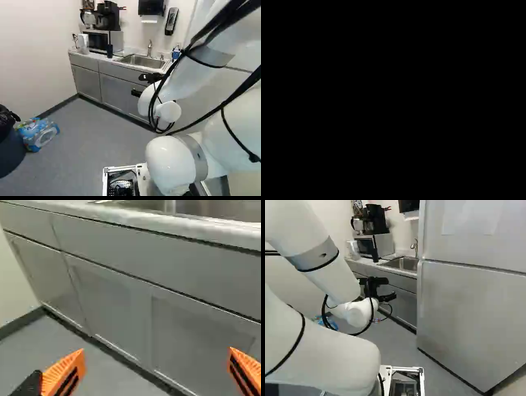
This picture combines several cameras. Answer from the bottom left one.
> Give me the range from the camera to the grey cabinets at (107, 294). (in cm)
79.2 cm
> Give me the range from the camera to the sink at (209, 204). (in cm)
75.9 cm
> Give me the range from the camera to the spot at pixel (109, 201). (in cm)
68.6 cm
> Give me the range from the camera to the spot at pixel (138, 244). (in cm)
54.3 cm
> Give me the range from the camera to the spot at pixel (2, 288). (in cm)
126.6 cm
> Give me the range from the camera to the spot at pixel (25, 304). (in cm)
139.7 cm
